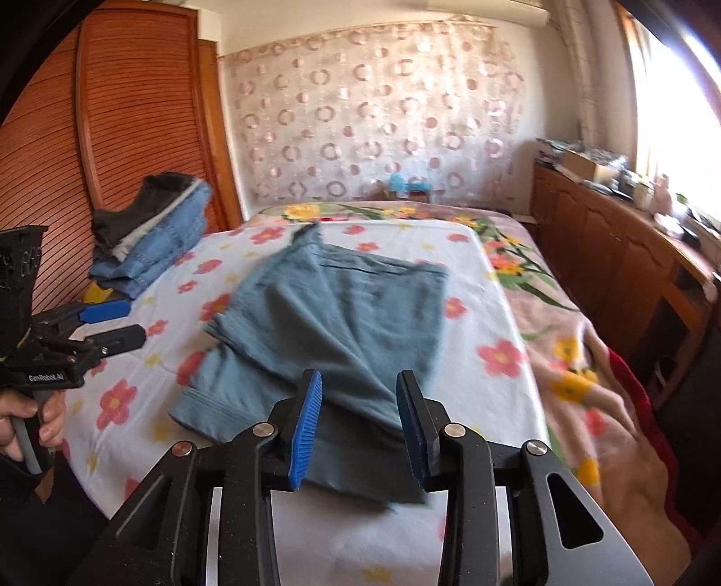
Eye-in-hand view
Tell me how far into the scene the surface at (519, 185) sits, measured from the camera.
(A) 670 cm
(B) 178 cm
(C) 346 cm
(B)
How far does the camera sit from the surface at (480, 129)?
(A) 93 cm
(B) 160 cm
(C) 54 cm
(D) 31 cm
(B)
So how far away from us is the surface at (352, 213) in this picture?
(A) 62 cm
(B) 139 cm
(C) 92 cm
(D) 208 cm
(B)
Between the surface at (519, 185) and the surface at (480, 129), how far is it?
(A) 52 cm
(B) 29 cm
(A)
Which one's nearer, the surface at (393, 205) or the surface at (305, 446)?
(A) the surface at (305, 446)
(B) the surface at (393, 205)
(A)
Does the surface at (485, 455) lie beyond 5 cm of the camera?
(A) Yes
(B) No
(A)
